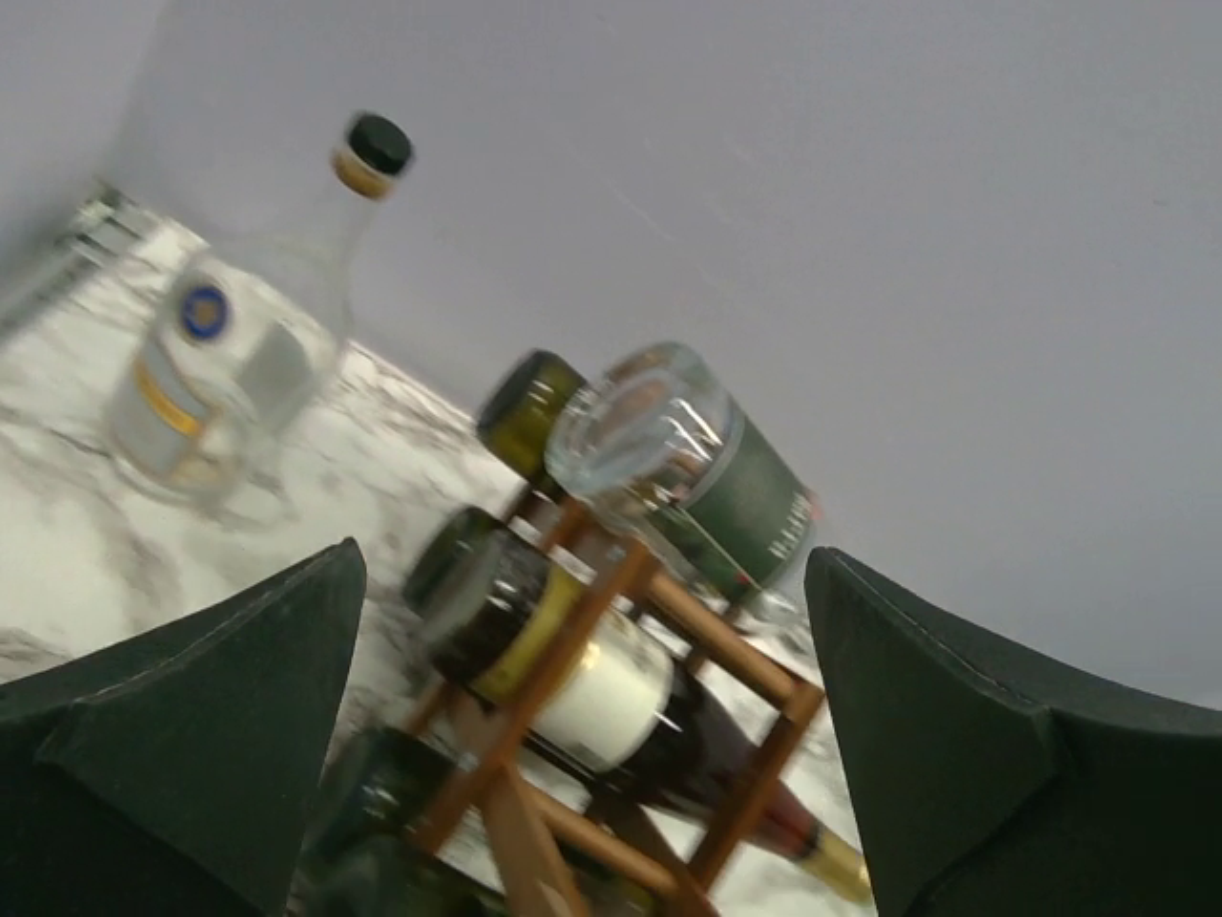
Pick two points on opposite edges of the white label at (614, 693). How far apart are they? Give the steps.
Physical span ≈ 6.6 cm
Endpoints: (573, 757), (650, 639)
Apparent span = √((650 - 573)² + (757 - 639)²) = 141 px
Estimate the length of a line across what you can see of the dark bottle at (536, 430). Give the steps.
Physical span ≈ 7.2 cm
Endpoints: (506, 465), (582, 377)
Apparent span = √((582 - 506)² + (465 - 377)²) = 116 px
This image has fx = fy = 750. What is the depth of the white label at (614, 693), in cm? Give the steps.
Distance = focal length × physical span / apparent span = 750 × 6.6 / 141 = 35.1 cm
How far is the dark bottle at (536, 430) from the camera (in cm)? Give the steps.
Distance = focal length × physical span / apparent span = 750 × 7.2 / 116 = 46.6 cm
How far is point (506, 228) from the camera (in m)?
0.561
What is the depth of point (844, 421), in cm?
66.1
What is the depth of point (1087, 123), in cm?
49.0
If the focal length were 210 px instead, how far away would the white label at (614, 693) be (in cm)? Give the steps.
Distance = focal length × physical span / apparent span = 210 × 6.6 / 141 = 9.8 cm
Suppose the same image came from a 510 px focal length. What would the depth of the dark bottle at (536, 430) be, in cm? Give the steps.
Distance = focal length × physical span / apparent span = 510 × 7.2 / 116 = 31.7 cm
